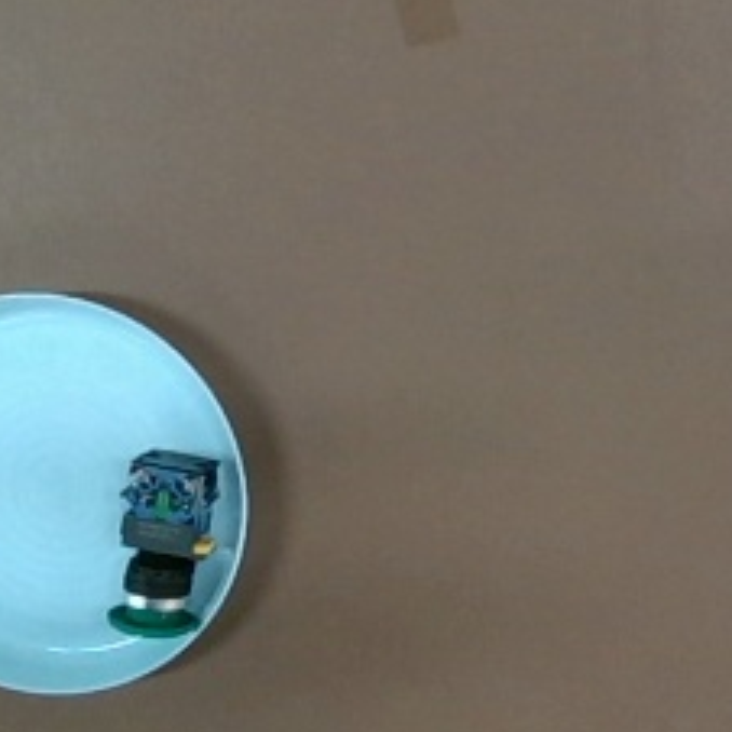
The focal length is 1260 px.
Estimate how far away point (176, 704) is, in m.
0.591
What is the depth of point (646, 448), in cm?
56.5
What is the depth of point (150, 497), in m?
0.548
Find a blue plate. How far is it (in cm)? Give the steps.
Location: (4, 419)
Edges: (45, 296), (45, 691)
Size in pixels = 691 − 296 = 395 px
Actual size ≈ 18.2 cm
Distance from the camera = focal length × actual size ÷ size in pixels = 1260 × 18.2 ÷ 395 = 58.1 cm
